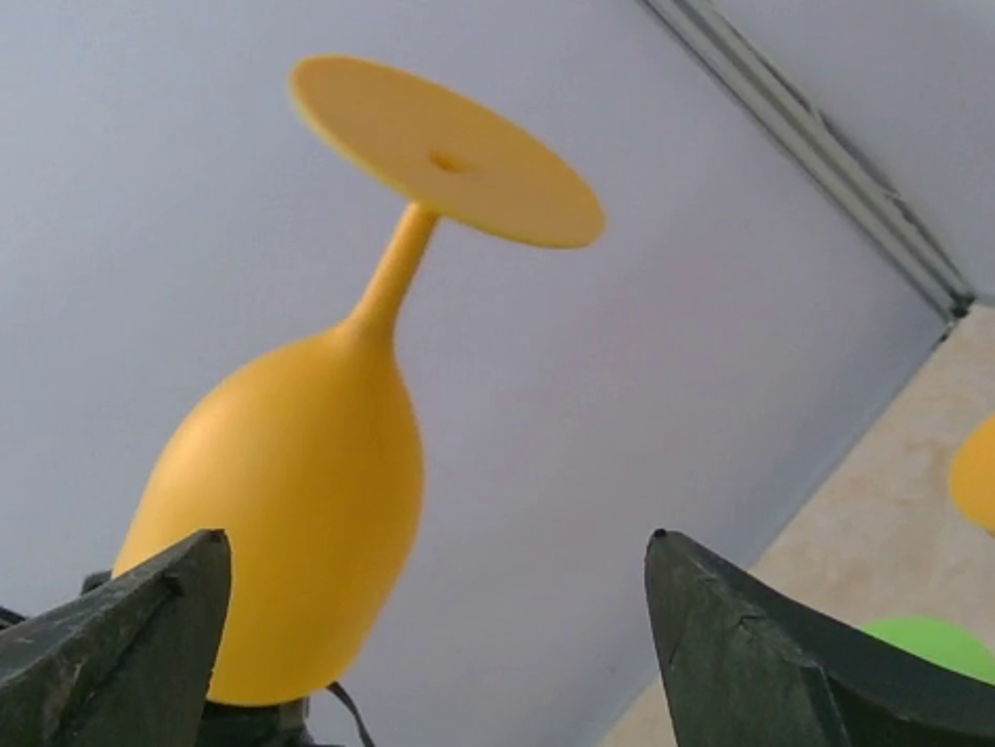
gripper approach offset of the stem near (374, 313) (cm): 7.3
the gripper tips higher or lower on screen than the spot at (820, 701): higher
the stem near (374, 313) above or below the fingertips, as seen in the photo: above
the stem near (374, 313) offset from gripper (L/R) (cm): left: 1.8
